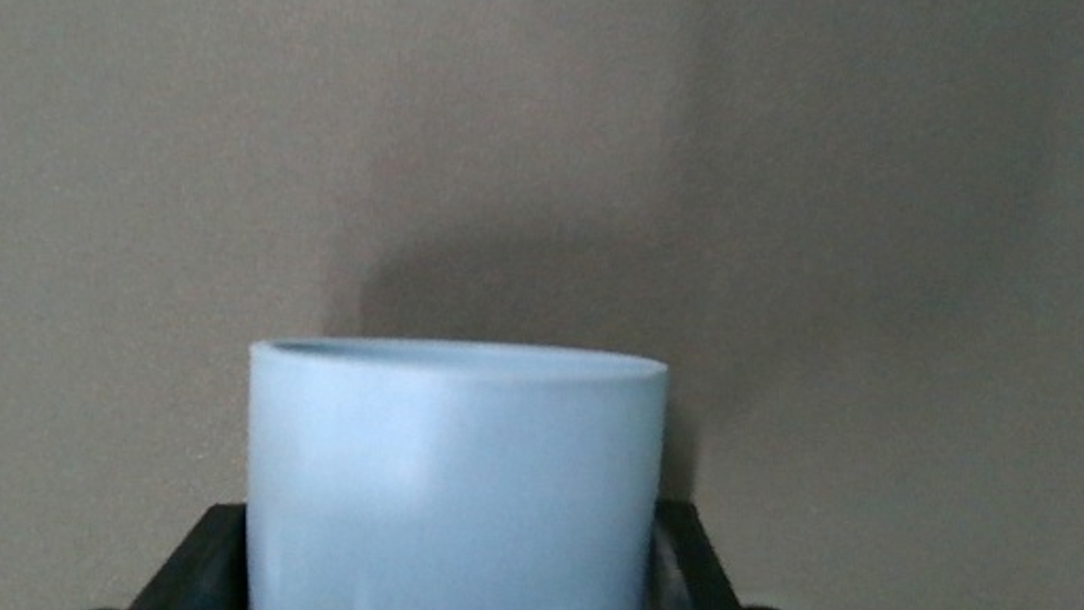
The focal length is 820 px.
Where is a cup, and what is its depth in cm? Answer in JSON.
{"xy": [452, 494], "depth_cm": 11.3}
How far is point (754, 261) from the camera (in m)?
0.186
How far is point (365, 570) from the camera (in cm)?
11.5
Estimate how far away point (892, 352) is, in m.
0.184
